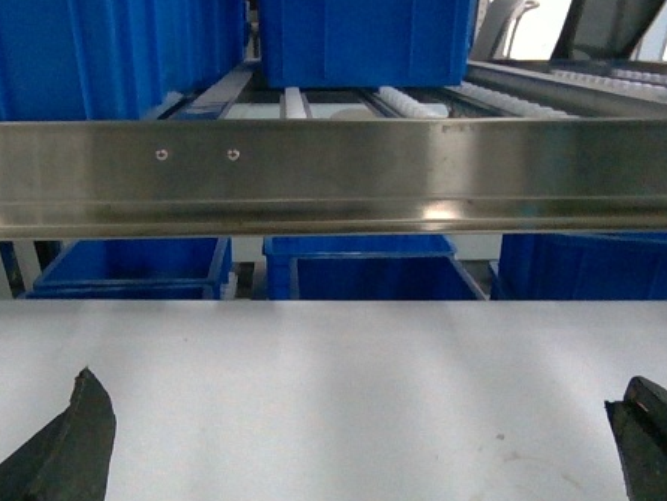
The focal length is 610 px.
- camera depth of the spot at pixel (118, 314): 56.2 cm
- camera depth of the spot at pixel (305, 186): 50.6 cm
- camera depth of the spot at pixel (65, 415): 8.9 cm
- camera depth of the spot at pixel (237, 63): 105.6 cm
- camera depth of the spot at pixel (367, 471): 40.8 cm
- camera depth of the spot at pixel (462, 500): 38.9 cm
